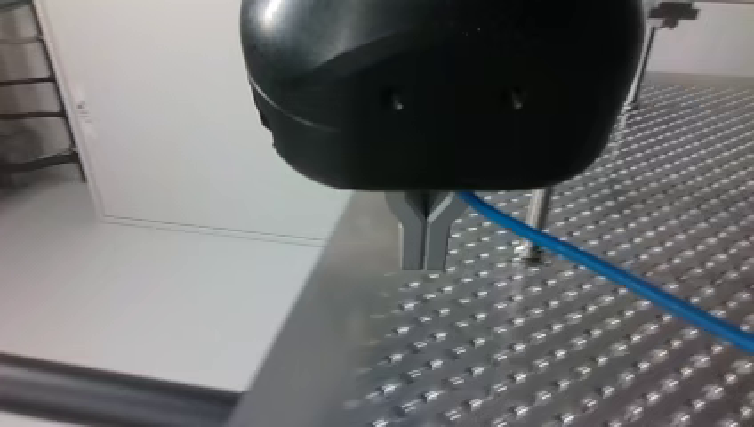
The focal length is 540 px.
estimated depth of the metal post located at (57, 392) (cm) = 28.4
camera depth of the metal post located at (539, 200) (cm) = 32.5
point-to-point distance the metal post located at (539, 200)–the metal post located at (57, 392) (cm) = 28.7
